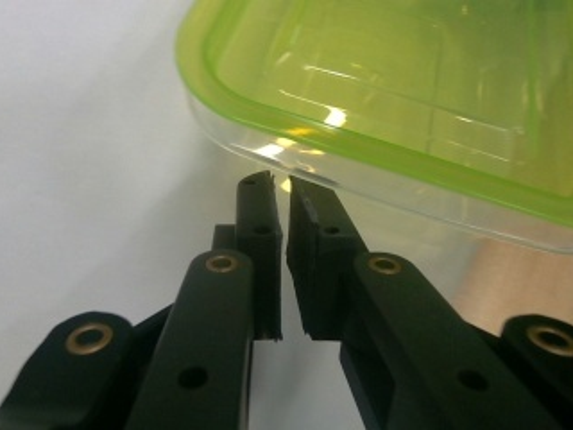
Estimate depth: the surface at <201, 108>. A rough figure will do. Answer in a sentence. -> The estimated depth of the surface at <201, 108> from the camera is 13 centimeters.
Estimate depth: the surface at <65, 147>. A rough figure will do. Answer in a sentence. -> The estimated depth of the surface at <65, 147> from the camera is 12 centimeters.
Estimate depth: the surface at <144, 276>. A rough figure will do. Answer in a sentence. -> The estimated depth of the surface at <144, 276> from the camera is 11 centimeters.
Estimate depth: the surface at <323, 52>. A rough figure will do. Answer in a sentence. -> The estimated depth of the surface at <323, 52> from the camera is 17 centimeters.
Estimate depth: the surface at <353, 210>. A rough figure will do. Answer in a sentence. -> The estimated depth of the surface at <353, 210> from the camera is 13 centimeters.
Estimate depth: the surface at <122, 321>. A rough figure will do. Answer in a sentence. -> The estimated depth of the surface at <122, 321> from the camera is 6 centimeters.
